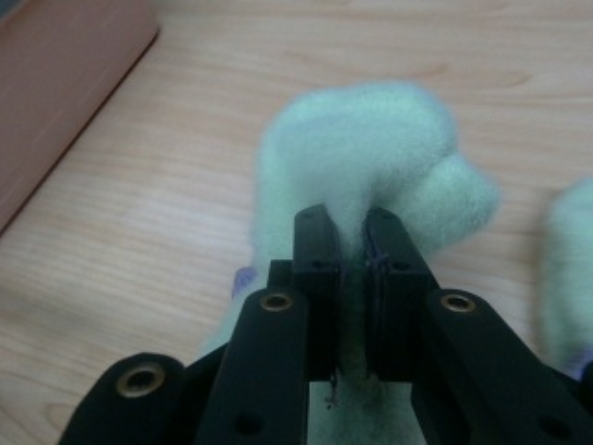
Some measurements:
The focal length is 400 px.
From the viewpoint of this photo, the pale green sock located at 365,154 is 107 millimetres away.
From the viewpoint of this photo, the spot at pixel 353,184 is 106 millimetres away.
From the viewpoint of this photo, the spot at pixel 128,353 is 169 millimetres away.
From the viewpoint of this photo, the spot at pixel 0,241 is 214 millimetres away.
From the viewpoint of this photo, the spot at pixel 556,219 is 144 millimetres away.
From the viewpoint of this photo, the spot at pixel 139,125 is 244 millimetres away.
